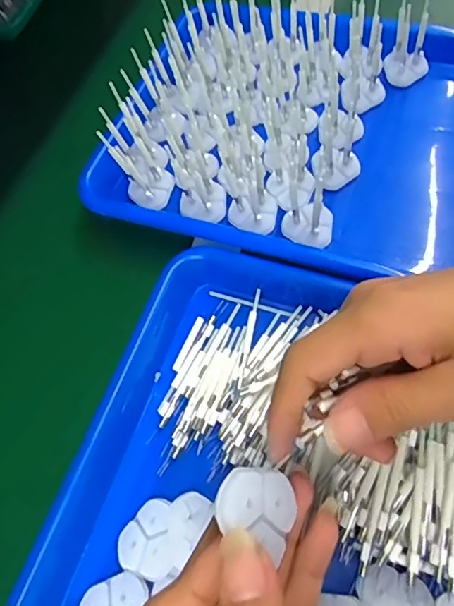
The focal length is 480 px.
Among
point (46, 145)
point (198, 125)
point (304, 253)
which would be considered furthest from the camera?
point (46, 145)

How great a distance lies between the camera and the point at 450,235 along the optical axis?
33.6 centimetres

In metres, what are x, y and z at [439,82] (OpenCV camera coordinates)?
(0.186, -0.192, 0.386)

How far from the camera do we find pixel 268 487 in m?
0.212

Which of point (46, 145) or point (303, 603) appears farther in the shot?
point (46, 145)

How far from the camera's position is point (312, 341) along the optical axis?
0.202m

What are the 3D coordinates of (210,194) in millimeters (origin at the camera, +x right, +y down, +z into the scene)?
(-13, -85, 370)

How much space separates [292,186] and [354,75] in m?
0.127

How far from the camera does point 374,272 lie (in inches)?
12.10

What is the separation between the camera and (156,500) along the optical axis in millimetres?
308

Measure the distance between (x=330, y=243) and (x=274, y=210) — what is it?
0.162ft

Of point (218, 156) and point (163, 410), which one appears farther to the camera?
point (218, 156)

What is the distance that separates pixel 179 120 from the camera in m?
0.398

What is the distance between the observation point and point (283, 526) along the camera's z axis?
0.212 meters

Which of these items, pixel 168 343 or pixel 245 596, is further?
pixel 168 343

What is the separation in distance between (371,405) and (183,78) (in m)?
0.332

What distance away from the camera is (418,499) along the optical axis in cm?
26.4

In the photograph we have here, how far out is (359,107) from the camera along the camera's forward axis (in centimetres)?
38.3

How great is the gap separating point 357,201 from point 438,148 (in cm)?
8.3

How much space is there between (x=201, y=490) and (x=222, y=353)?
79 millimetres

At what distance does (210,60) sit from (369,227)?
20.9 centimetres

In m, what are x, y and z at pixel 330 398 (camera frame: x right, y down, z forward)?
(0.044, 0.038, 0.210)

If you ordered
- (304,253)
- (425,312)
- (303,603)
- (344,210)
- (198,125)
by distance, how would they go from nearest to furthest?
1. (425,312)
2. (303,603)
3. (304,253)
4. (344,210)
5. (198,125)
